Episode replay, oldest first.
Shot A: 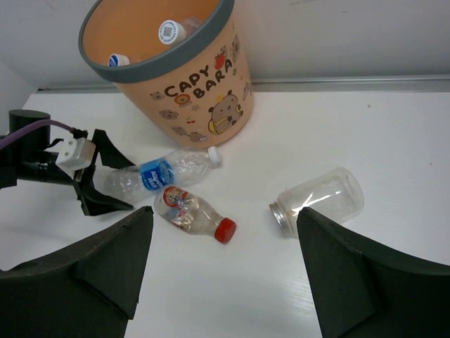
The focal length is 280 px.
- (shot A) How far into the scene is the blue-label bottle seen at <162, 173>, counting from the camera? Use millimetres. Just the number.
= 521
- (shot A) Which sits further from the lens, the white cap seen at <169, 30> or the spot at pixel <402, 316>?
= white cap seen at <169, 30>
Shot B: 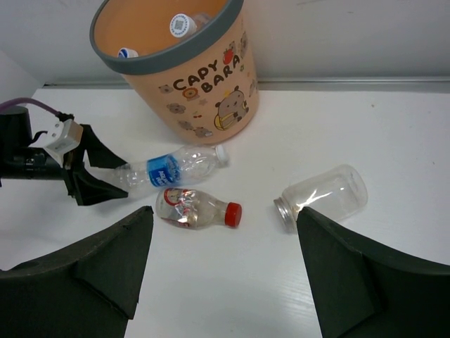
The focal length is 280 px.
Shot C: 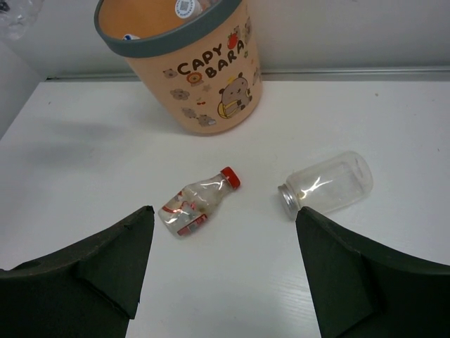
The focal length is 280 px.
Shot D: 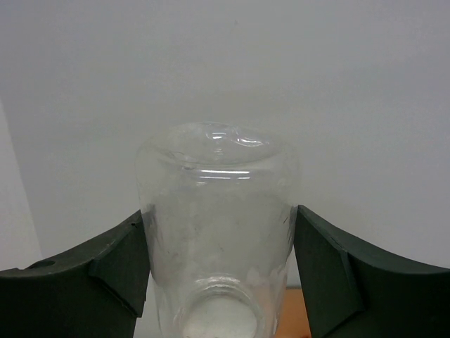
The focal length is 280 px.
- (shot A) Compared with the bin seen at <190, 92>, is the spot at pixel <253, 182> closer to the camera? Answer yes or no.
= No.
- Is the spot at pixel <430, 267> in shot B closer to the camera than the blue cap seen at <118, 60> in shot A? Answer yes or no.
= Yes.
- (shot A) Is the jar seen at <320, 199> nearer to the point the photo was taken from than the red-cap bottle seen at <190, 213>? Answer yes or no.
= Yes.
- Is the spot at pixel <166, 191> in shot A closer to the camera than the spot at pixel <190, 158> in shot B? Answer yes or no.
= Yes.
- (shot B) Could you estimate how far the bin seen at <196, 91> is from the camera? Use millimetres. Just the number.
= 419
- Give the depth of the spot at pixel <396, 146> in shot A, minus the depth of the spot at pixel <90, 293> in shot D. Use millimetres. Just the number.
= 382
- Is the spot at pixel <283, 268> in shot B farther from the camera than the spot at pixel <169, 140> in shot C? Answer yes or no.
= No.
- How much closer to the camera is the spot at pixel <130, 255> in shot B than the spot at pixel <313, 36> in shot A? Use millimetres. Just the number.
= 397
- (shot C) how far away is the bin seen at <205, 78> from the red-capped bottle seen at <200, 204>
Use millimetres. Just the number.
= 203
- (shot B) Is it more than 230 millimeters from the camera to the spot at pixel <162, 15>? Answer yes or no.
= Yes.
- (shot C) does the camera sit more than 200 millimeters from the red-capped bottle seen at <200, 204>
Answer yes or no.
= Yes.
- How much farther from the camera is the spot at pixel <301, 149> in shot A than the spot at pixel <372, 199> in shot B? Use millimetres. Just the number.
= 68
